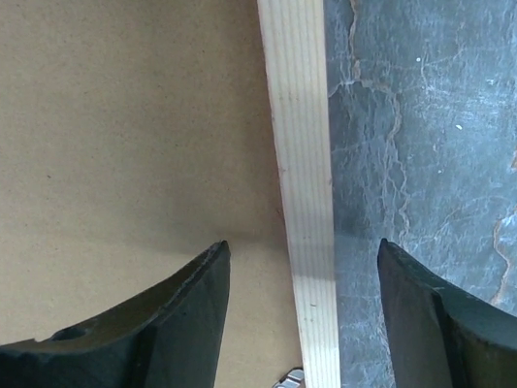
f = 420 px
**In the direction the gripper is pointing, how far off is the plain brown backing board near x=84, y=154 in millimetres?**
17mm

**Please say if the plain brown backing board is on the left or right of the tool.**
left

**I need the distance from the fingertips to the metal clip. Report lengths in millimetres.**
88mm

